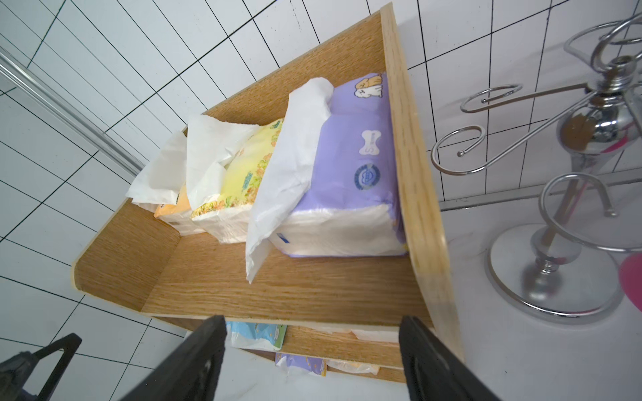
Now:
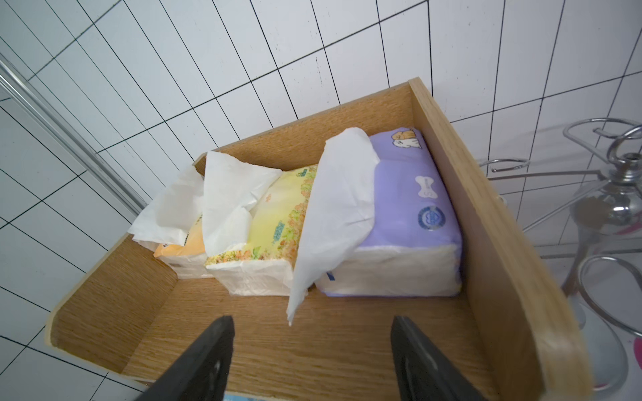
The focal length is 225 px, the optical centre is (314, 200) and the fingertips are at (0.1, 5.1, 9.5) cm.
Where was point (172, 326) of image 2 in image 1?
[177, 273]
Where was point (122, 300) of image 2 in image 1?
[131, 254]
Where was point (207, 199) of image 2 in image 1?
[189, 159]
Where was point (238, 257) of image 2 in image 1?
[215, 208]
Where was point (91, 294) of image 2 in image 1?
[103, 249]
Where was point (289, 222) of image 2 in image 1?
[256, 171]
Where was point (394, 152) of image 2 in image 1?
[351, 104]
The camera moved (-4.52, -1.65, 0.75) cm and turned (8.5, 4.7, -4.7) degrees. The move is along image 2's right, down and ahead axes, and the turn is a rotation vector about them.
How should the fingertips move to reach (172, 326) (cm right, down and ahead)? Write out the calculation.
Same point in image 1: (177, 273)
Lens distortion: small
With the camera's turn undone = (177, 273) rotated by (-8.5, -4.7, 4.7) degrees = (133, 304)
Parallax in x = 133 - 172 = -39 px
Pixels from centre = 133 - 314 = -181 px
Depth = (focal length * move right - pixels from centre * move ahead) / parallax = (225 * (-4.52) - (-181) * 0.75) / (-39) = (-1017 - (-135.75)) / (-39) = -881.25 / (-39) = 22.6 cm
Right of the camera: about -14.2 cm
Down from the camera: about 11.8 cm
Offset = (right, down, depth) - fingertips = (-14.2, 11.8, 22.6) - (0.1, 5.1, 9.5) = (-14.3, 6.7, 13.1) cm
Between the fingers? no
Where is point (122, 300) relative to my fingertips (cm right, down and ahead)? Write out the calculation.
Same point in image 1: (131, 254)
Lens distortion: small
With the camera's turn undone = (131, 254) rotated by (-8.5, -4.7, 4.7) degrees = (83, 278)
Parallax in x = 83 - 122 = -39 px
Pixels from centre = 83 - 314 = -231 px
Depth = (focal length * move right - pixels from centre * move ahead) / parallax = (225 * (-4.52) - (-231) * 0.75) / (-39) = (-1017 - (-173.25)) / (-39) = -843.75 / (-39) = 21.6 cm
Right of the camera: about -18.4 cm
Down from the camera: about 9.0 cm
Offset = (right, down, depth) - fingertips = (-18.4, 9.0, 21.6) - (0.1, 5.1, 9.5) = (-18.5, 3.9, 12.1) cm
Between the fingers? no
